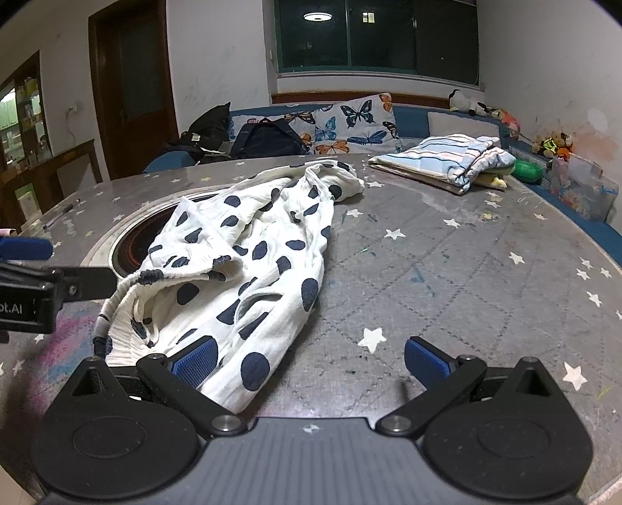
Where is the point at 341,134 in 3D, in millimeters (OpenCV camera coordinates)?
(197, -877, 1743)

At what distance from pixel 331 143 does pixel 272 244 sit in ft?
5.60

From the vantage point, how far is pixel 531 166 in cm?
132.6

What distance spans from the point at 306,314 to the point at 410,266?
12.3 centimetres

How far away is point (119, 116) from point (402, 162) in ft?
8.65

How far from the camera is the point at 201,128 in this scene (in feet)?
5.68

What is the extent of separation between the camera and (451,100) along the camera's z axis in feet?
5.84

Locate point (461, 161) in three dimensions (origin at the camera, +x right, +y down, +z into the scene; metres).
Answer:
(0.244, -0.174, 0.400)

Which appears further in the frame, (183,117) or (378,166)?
(183,117)

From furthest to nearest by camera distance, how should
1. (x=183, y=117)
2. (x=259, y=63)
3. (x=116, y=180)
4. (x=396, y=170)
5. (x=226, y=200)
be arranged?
1. (x=183, y=117)
2. (x=259, y=63)
3. (x=116, y=180)
4. (x=396, y=170)
5. (x=226, y=200)

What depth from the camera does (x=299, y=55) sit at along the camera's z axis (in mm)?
2146

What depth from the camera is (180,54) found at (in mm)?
1579

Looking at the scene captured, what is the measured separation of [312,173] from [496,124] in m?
2.13

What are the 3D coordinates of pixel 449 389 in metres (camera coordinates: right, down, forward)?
(0.038, 0.033, 0.067)

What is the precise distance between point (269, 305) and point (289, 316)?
0.01 meters

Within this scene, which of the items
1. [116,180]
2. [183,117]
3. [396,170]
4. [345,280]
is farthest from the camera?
[183,117]

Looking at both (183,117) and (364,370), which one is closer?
(364,370)

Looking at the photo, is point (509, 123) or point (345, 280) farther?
point (509, 123)

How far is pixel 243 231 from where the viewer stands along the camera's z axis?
0.997 ft

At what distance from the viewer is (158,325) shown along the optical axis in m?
0.19

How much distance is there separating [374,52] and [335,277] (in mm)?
2818

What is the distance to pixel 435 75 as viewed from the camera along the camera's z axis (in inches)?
85.34

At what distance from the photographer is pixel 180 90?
1.76 meters
